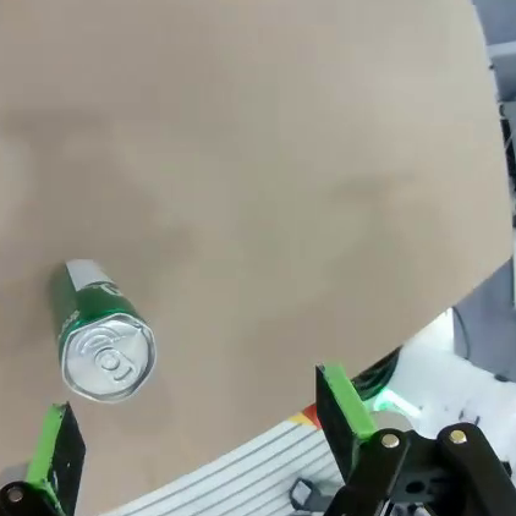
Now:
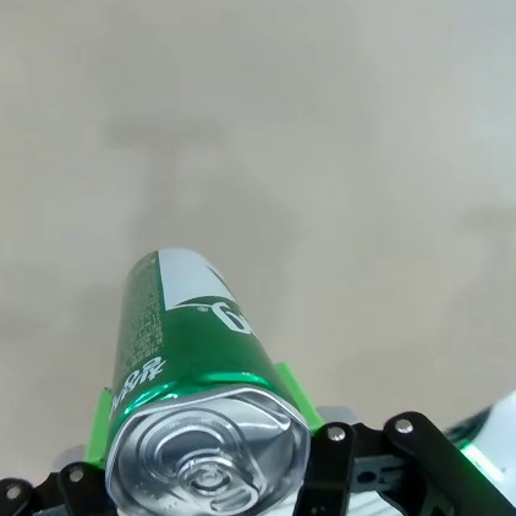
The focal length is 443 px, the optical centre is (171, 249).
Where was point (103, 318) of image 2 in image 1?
[24, 324]
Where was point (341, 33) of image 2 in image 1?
[202, 48]
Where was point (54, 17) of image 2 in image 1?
out of view
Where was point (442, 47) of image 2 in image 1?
[298, 44]
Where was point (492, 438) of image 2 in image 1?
[404, 380]
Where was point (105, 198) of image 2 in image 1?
[11, 222]
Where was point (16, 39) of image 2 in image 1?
out of view
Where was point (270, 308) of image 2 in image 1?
[166, 294]
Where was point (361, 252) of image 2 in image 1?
[238, 235]
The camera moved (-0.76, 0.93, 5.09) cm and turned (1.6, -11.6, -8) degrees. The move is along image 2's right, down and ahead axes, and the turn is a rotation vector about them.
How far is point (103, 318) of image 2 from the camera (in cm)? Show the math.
Same point in image 1: (24, 324)
Lens distortion: too large to triangulate
Depth ≈ 29.1 cm
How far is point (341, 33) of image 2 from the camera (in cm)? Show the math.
Same point in image 1: (202, 48)
Lens distortion: too large to triangulate
Depth ≈ 27.9 cm
